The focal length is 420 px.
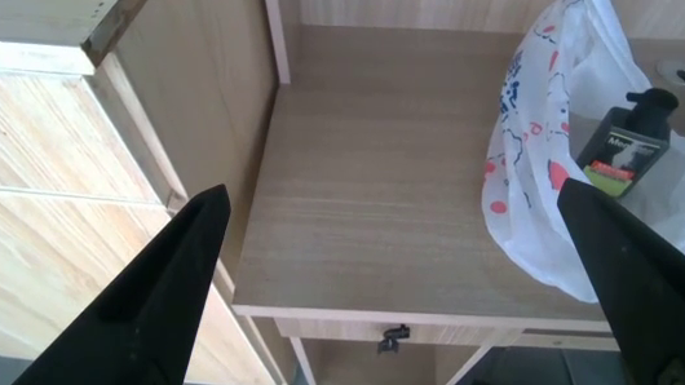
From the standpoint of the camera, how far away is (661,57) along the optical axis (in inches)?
25.59

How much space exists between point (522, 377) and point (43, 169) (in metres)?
1.068

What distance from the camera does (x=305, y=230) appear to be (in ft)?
1.524

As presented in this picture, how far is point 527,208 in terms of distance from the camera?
1.379 ft

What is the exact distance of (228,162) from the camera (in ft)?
1.506

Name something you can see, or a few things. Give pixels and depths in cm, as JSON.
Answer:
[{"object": "bag", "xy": [540, 168], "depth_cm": 40.8}]

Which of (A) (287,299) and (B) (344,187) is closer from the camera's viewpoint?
(A) (287,299)

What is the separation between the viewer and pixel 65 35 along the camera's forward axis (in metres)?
0.240

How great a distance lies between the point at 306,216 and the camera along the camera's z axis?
47.5 cm

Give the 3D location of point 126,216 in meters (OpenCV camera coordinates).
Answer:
(-0.187, 0.021, 0.375)

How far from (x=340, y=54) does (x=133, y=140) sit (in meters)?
0.407

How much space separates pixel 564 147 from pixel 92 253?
0.469 m

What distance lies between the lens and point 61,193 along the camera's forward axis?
0.354 meters

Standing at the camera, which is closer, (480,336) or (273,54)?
(480,336)

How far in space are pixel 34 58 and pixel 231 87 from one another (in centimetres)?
22.0

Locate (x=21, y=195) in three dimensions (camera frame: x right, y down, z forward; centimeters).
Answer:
(-26.8, 0.3, 36.5)

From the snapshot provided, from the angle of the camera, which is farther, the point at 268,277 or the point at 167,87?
the point at 268,277

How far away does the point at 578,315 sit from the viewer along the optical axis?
0.407 m
